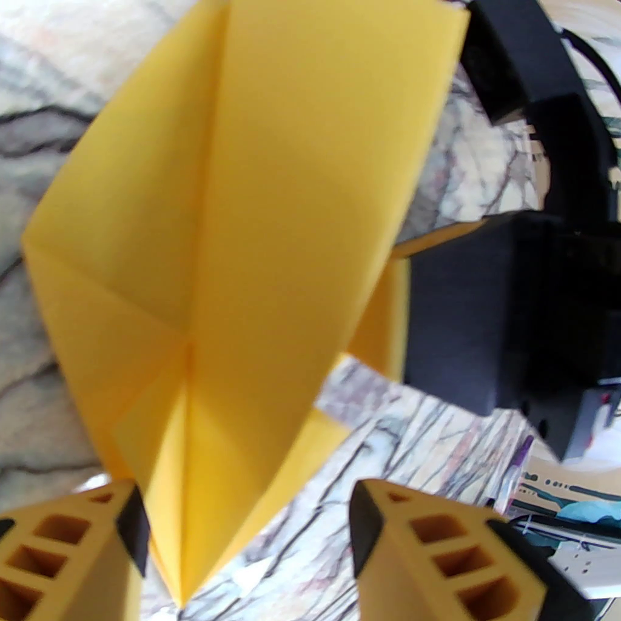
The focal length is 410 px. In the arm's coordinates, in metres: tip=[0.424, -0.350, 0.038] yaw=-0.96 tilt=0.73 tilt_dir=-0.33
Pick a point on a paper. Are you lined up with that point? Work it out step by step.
Paper: at (207, 248)
Going straight down, the gripper lands at: (183, 453)
Offset right in the picture ~ 0.005 m
Offset up in the picture ~ 0.058 m
Picture right, in the arm's axes = (cos(yaw), sin(yaw)) = (cos(-0.96), sin(-0.96)) = (0.574, -0.819)
Picture up, in the arm's axes = (-sin(yaw), cos(yaw)) = (0.819, 0.574)
Move = offset right * picture right + offset up * picture up = 0.005 * (0.574, -0.819) + 0.058 * (0.819, 0.574) = (0.050, 0.029) m
Target = tip + move = (0.424, -0.350) + (0.050, 0.029) = (0.474, -0.321) m
Length of the move = sqrt(0.050**2 + 0.029**2) = 0.058 m
Lined up (within 0.02 m)? 0.058 >= 0.02, so no
